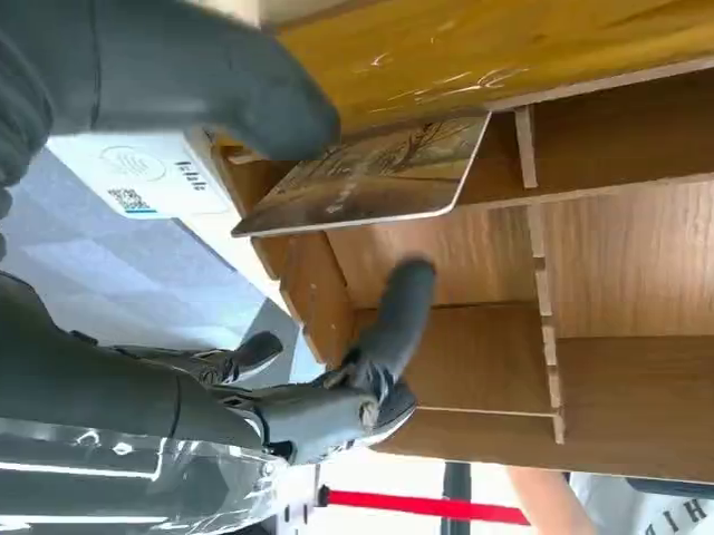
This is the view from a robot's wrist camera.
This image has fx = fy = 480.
**The card at pixel x=374, y=172 further away than the white sensor at pixel x=138, y=180?
A: Yes B: No**
B

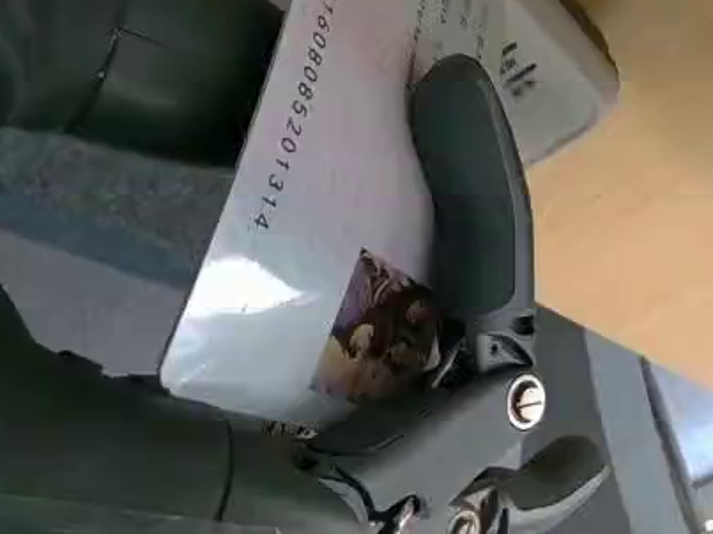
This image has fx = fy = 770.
**Pixel x=636, y=301 further away than pixel x=706, y=221?
A: Yes B: No**
A

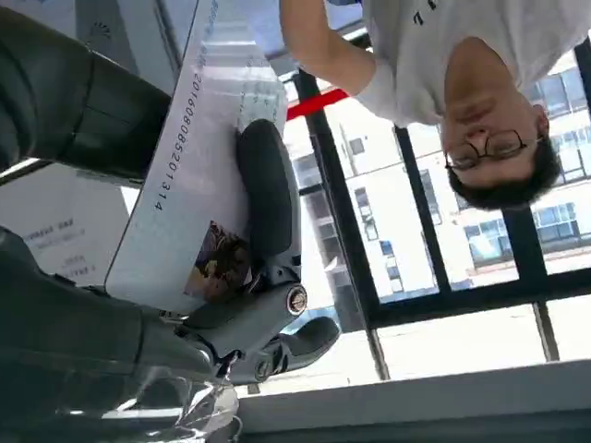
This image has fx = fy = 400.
**Pixel x=558, y=424 further away than pixel x=560, y=342?
A: No B: Yes**
A

